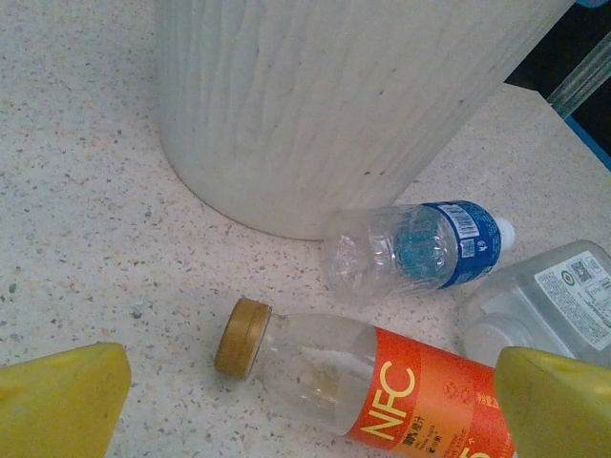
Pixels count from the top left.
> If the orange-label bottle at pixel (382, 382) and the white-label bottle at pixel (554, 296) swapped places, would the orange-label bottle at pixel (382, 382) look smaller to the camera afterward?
Yes.
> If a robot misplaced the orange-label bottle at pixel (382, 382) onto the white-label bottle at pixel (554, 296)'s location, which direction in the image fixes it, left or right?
Left.
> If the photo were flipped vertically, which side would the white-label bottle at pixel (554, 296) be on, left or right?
Right.
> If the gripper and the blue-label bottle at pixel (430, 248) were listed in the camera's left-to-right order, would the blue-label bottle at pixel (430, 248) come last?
Yes.
